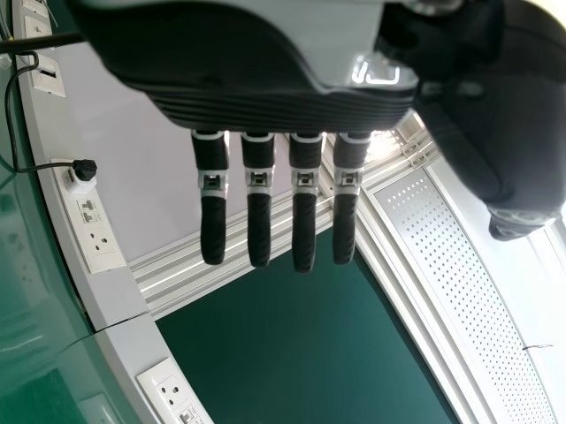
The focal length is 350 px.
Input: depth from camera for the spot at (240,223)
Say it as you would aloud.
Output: Seventy centimetres.
